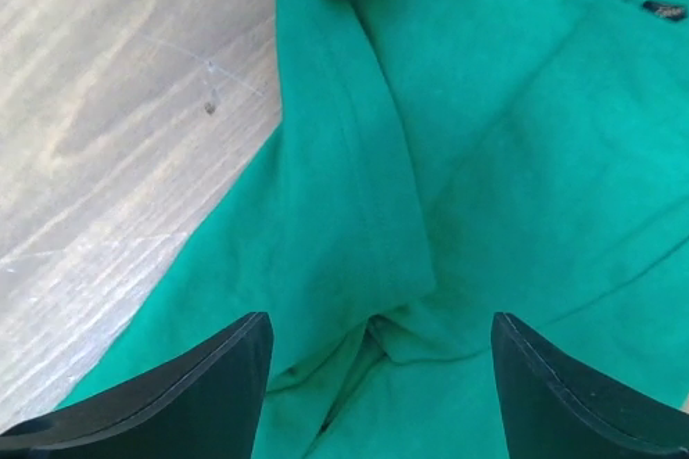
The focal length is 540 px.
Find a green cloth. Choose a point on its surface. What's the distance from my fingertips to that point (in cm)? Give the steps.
Where the fingertips would meet: pixel (379, 326), depth: about 14.9 cm
Green cloth: pixel (502, 139), depth: about 23.1 cm
Ahead = object depth - fingertip depth = 23.1 - 14.9 = 8.2 cm
Right of the fingertips: about 4.9 cm
Down from the fingertips: about -6.9 cm
Straight-line distance = sqrt(ahead^2 + right^2 + down^2) = sqrt(8.2^2 + 4.9^2 + (-6.9)^2) = 11.8 cm
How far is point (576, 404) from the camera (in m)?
0.085
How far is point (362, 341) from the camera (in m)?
0.224
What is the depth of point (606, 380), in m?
0.096
